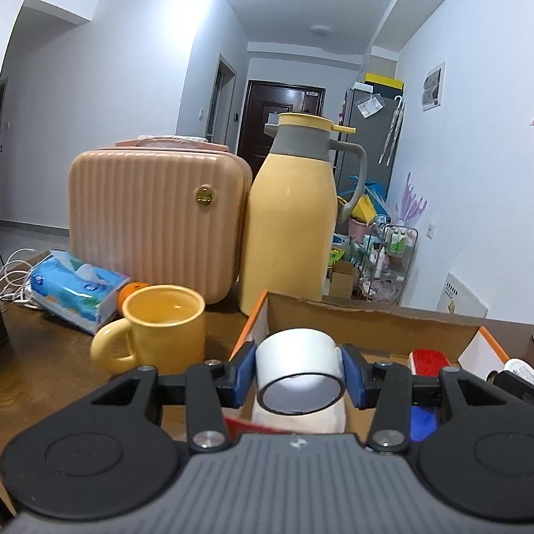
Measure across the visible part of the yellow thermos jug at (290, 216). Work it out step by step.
Real span: about 13.0 cm
Edge pixels: (246, 206), (334, 227)
Span in pixels = sqrt((334 - 246)^2 + (227 - 206)^2) = 90 px
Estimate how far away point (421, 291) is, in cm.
177.4
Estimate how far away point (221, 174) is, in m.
0.38
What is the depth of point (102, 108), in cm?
212.4
